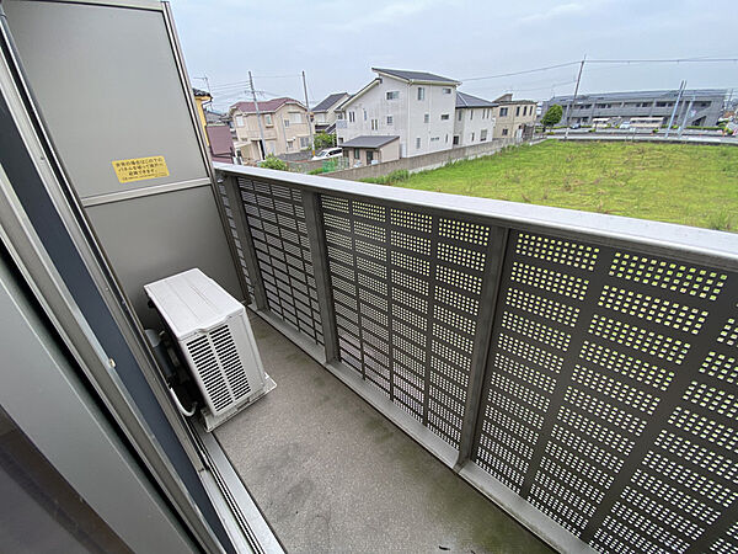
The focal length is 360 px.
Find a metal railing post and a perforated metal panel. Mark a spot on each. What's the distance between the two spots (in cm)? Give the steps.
Metal railing post: at (481, 342), depth ≈ 152.1 cm
Perforated metal panel: at (408, 304), depth ≈ 162.0 cm
Difference in the image plane ≈ 33.1 cm
Depth difference = 162.0 - 152.1 = 9.9 cm
Distance = √(difference in the image plane² + depth difference²) = √(33.1² + 9.9²) = 34.5 cm
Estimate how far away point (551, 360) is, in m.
1.46
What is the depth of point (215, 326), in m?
1.71
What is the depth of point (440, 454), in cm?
168.8
